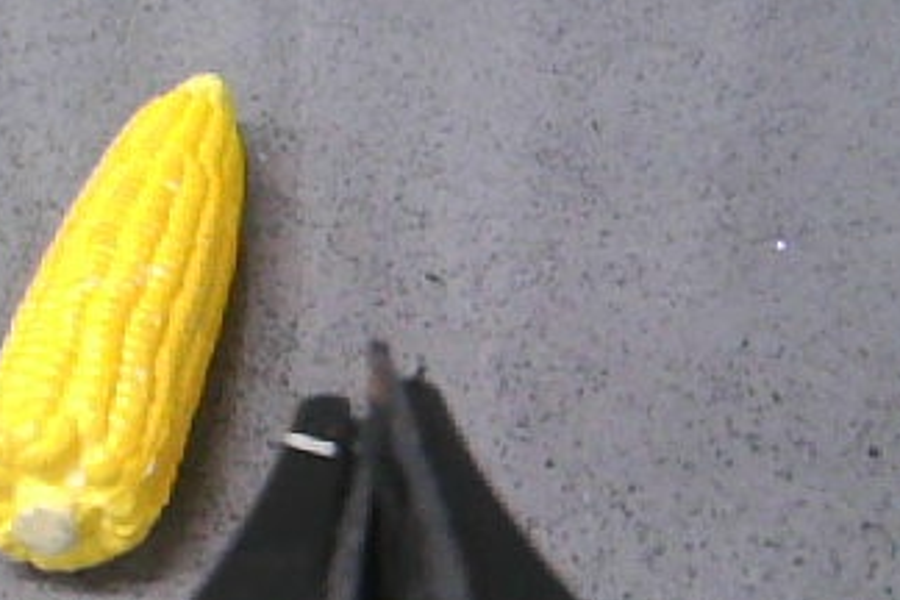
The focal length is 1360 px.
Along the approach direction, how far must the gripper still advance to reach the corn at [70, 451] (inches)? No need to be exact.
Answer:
About 6 in
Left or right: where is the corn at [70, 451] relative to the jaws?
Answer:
Left
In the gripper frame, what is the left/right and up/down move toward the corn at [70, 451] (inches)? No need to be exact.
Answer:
Left 3 in / down 4 in
